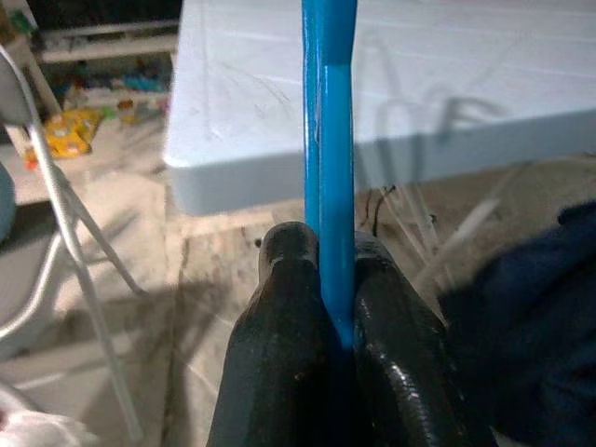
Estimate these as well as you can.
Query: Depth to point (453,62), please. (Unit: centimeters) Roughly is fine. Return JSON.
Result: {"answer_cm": 35}
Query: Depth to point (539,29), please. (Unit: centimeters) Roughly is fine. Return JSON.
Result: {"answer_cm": 42}
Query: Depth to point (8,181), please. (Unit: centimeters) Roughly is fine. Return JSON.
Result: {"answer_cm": 65}
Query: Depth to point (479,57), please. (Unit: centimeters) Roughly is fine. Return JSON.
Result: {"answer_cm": 36}
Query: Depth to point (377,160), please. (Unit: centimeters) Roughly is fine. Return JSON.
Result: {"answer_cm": 25}
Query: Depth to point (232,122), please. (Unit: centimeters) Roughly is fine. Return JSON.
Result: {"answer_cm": 27}
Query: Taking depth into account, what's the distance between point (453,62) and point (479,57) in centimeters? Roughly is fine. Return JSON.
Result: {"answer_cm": 3}
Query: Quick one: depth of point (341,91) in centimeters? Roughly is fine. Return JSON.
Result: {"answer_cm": 8}
